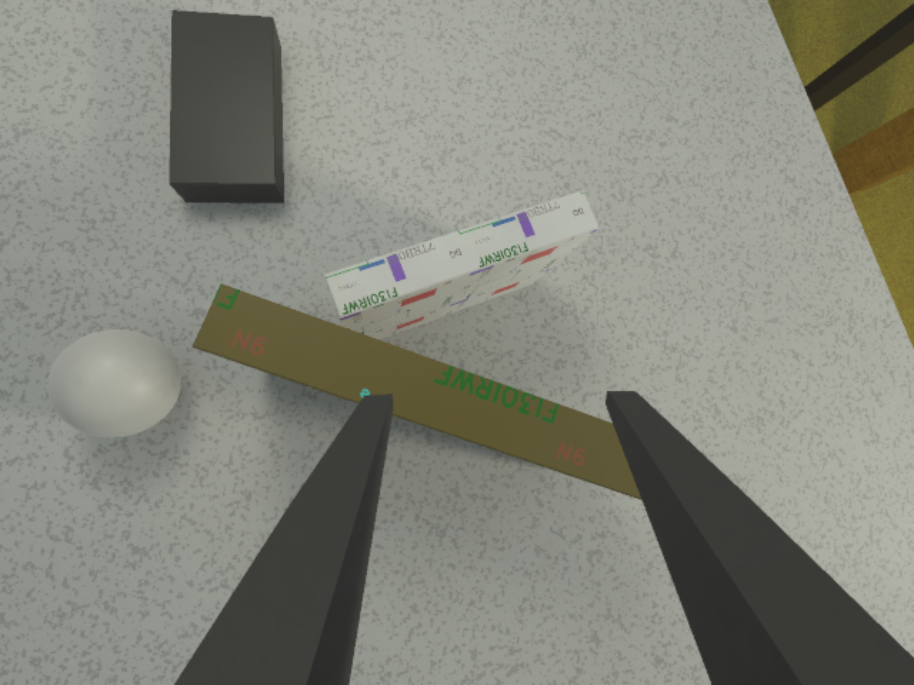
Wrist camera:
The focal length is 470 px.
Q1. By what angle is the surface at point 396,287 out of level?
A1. about 1°

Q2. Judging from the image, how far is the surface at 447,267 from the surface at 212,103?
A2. about 21.0 cm

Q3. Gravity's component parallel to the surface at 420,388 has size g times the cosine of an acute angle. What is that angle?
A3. about 90°

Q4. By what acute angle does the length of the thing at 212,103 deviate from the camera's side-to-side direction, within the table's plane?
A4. about 86°

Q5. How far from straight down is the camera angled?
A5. about 12°

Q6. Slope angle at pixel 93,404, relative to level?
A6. about 26°

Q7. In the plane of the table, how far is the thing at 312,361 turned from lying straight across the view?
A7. about 19°

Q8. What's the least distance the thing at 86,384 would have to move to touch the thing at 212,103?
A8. about 9.5 cm

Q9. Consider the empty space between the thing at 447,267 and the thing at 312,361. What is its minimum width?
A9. about 0.5 cm

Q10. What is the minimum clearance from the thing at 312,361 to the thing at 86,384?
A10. about 4.1 cm

